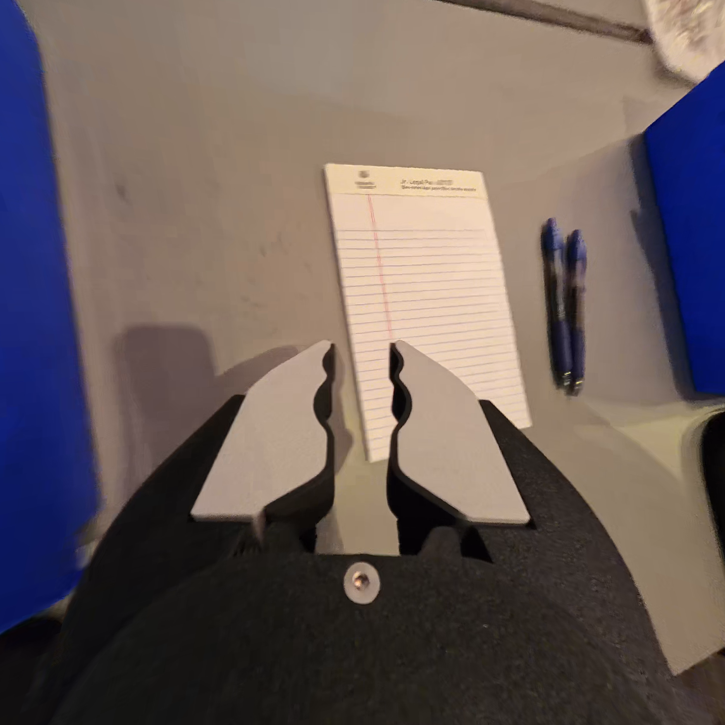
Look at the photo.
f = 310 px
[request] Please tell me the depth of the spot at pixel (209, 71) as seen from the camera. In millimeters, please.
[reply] 204 millimeters.
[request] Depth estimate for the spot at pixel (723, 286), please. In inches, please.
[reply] Approximately 10.3 inches.
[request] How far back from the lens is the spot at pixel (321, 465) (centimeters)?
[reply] Around 7.3 centimeters.
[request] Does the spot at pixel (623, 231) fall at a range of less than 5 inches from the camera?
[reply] No.
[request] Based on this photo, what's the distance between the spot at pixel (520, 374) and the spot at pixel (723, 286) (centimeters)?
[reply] roughly 19.7 centimeters
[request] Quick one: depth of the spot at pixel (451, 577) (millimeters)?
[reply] Estimated at 50 millimeters.
